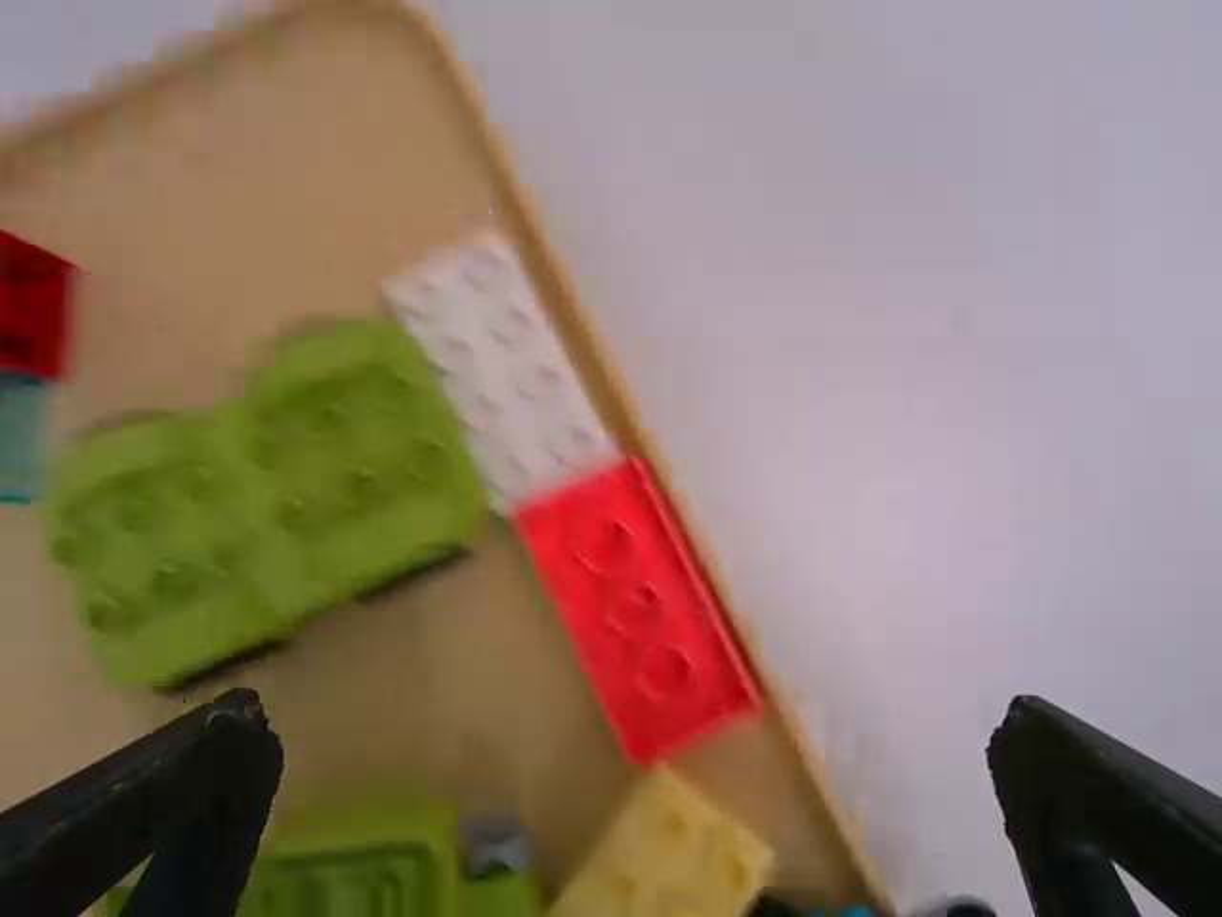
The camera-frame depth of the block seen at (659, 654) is 17.1 cm.
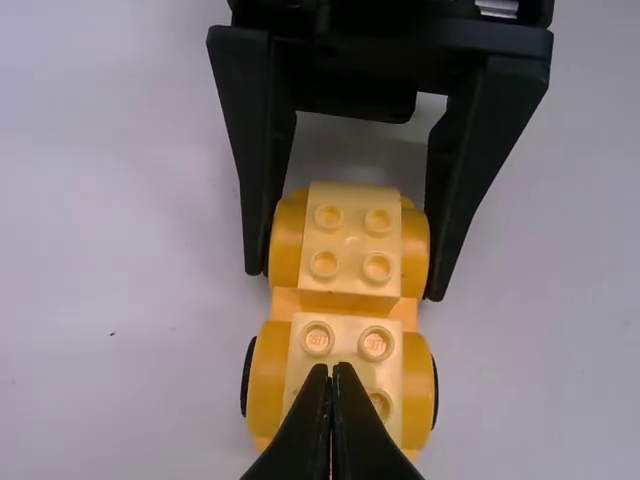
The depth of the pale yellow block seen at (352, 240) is 12.8 cm.
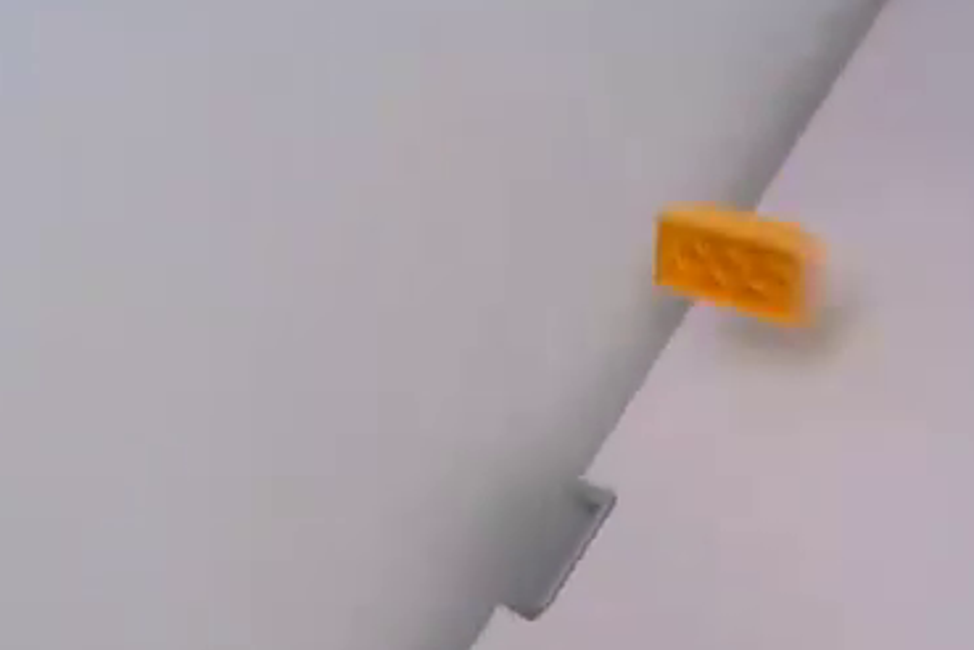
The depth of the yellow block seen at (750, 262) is 42.6 cm.
